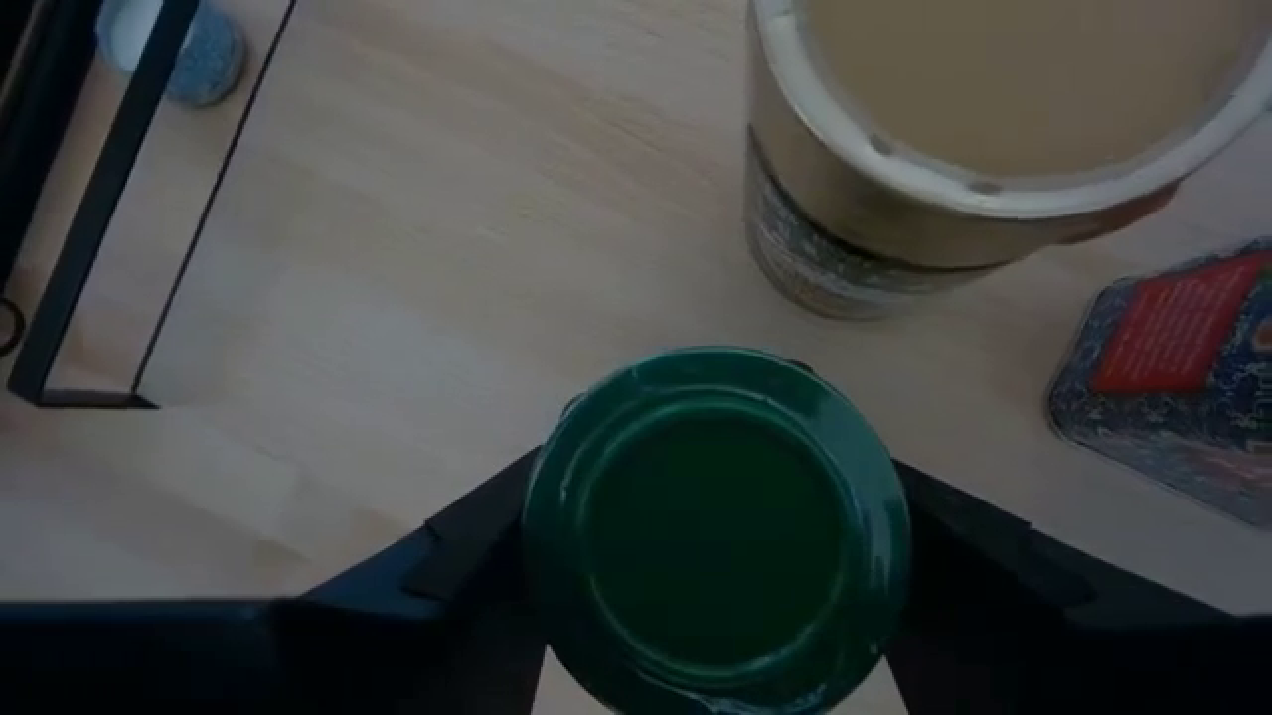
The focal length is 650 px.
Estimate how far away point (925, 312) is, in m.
0.176
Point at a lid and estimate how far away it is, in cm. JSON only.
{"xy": [718, 525], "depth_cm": 7.2}
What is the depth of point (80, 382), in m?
0.386
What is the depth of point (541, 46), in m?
0.198
